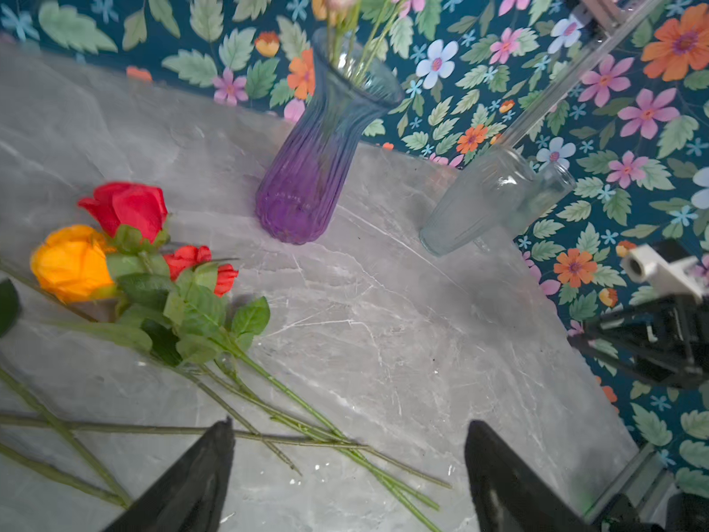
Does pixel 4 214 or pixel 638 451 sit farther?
pixel 638 451

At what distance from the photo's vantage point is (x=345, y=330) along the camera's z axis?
1.290 feet

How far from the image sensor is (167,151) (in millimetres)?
397

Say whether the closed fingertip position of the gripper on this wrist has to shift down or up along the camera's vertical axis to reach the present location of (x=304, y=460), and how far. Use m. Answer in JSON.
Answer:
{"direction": "down", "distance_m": 0.129}

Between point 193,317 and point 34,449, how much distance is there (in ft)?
0.431

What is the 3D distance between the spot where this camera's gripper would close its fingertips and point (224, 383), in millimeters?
221

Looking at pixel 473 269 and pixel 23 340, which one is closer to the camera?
pixel 23 340

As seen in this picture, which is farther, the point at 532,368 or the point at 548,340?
the point at 548,340

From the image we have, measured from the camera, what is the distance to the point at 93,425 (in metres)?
0.229

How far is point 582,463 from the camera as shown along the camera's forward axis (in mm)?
485

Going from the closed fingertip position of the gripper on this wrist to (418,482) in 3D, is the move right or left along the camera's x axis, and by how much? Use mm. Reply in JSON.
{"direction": "right", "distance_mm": 75}

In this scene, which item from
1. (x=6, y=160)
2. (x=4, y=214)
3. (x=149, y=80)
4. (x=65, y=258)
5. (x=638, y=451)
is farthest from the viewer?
(x=638, y=451)

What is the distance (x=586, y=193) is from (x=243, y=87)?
78.2cm

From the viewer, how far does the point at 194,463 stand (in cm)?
7.3

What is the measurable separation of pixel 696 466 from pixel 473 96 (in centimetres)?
83.2

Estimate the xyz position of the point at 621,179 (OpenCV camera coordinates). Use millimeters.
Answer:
(588, -178, 655)

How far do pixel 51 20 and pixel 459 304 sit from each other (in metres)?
0.709

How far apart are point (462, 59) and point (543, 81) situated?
26.6 cm

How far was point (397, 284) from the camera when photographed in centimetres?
48.5

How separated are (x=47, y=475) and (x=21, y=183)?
0.261 meters

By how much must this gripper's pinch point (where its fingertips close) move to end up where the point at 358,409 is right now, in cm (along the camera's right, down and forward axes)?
(0.6, 10.6, 25.2)

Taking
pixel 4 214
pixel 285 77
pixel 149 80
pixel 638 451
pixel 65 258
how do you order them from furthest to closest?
pixel 638 451
pixel 285 77
pixel 149 80
pixel 4 214
pixel 65 258

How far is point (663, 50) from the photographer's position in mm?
602

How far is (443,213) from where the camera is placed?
523mm

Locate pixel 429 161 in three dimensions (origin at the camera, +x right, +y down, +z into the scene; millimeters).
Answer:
(198, -258, 789)

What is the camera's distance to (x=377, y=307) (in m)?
0.440

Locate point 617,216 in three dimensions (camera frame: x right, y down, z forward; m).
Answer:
(0.583, -0.102, 0.660)
